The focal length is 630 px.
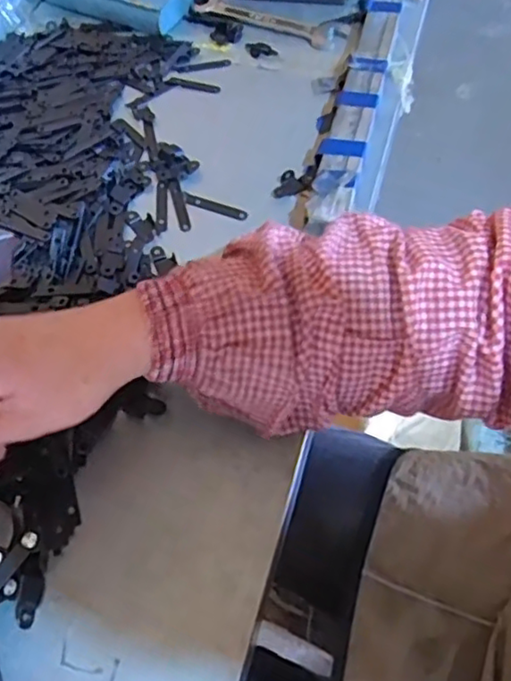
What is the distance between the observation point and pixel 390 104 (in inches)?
20.41

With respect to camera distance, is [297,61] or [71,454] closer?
[71,454]

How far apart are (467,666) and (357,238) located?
0.33 metres

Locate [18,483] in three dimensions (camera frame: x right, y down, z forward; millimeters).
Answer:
(-140, 82, 373)

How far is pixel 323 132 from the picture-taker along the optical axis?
1.653 feet

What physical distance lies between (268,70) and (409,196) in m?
1.24

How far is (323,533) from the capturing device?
55.3cm

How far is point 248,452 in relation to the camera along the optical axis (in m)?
0.38

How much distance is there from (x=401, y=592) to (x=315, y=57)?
0.45 m

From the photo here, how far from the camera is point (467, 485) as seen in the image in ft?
1.83

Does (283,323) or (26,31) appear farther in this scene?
(26,31)

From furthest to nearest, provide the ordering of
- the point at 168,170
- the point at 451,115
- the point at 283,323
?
the point at 451,115
the point at 168,170
the point at 283,323

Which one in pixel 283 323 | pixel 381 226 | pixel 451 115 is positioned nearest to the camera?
pixel 283 323

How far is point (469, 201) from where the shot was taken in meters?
1.75

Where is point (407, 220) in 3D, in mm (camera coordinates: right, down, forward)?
(416, -337, 1763)

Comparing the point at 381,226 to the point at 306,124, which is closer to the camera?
the point at 381,226

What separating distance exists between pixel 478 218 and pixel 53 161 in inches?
12.71

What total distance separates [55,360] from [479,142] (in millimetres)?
1534

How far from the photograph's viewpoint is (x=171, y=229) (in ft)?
1.52

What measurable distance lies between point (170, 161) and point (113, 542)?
0.28 meters

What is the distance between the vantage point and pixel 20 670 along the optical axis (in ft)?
1.08

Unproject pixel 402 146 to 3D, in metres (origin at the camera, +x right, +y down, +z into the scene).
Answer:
(0.371, -0.498, 1.604)

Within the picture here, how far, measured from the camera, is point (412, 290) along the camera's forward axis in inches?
13.38
